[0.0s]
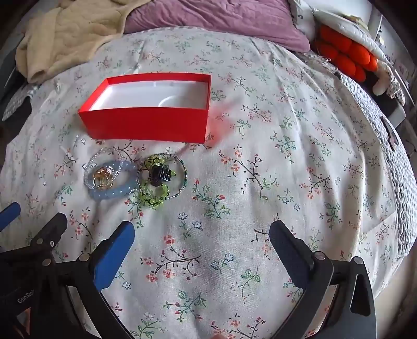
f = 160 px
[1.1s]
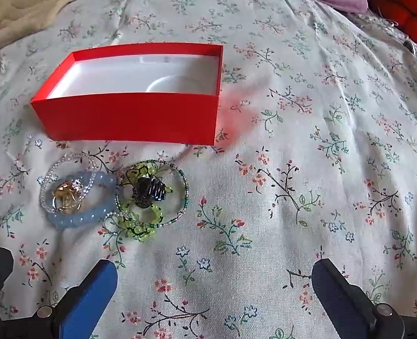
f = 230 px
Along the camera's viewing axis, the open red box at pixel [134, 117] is 19 centimeters out.
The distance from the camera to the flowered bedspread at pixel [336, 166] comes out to 20 centimeters.
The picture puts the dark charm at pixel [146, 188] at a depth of 17 centimeters.
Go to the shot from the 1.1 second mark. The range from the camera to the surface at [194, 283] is 15 centimeters.
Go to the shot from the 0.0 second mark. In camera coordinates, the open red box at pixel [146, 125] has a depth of 18 centimeters.
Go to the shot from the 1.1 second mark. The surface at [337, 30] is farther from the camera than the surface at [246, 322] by 21 centimeters.
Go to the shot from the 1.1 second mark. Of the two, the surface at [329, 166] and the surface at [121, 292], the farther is the surface at [329, 166].
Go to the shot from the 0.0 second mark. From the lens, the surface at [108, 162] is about 19 centimeters away.
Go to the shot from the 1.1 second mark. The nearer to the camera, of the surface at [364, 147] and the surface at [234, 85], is the surface at [364, 147].
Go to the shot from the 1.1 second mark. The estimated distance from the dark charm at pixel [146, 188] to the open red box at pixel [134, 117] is 6 centimeters.
